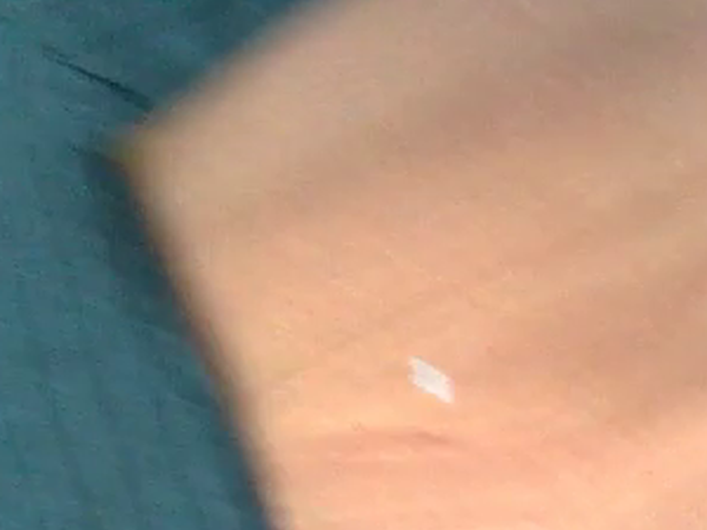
Input: Is the gap between the camera and the spot at pixel [649, 213] smaller than 100 millimetres?
Options: Yes | No
Output: No
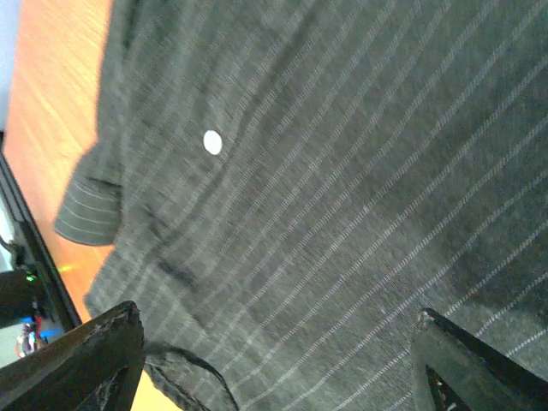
Input: Is the gap between the camera and the spot at pixel [343, 106] smaller than 280 millimetres?
Options: No | Yes
Output: Yes
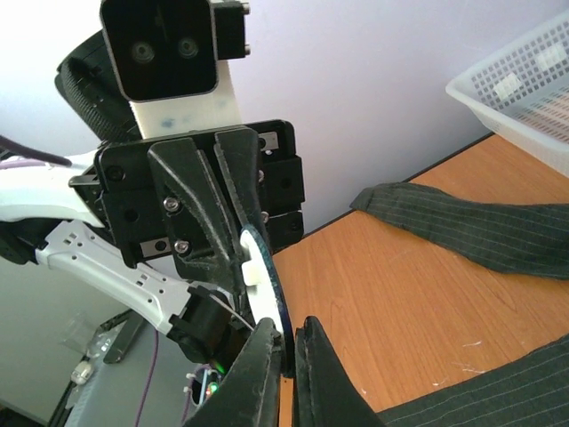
Input: Is the gap between the camera and the spot at pixel [32, 197] smaller than 550 millimetres?
Options: No | Yes
Output: Yes
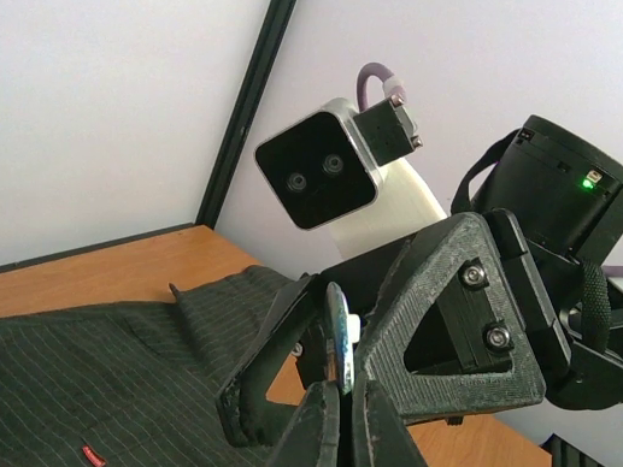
Input: Is the gap between the camera and the spot at pixel [30, 403] smaller than 900 millimetres?
Options: Yes | No
Output: Yes
